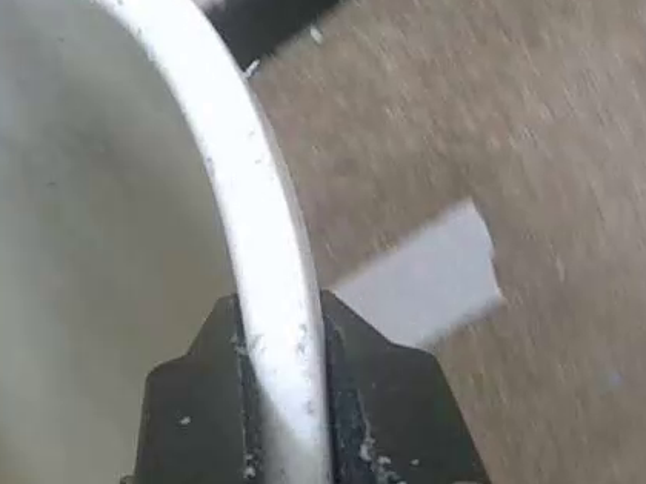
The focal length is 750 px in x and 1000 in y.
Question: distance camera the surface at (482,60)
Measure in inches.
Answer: Approximately 18.9 in.

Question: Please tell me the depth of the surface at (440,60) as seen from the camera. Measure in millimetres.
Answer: Approximately 493 mm.

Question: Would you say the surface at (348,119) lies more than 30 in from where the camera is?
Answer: No.

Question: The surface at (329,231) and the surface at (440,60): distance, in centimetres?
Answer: Approximately 10.6 cm.

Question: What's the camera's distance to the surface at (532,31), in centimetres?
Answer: Approximately 47.4 cm.

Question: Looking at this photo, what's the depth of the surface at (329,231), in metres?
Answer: Approximately 0.485 m.

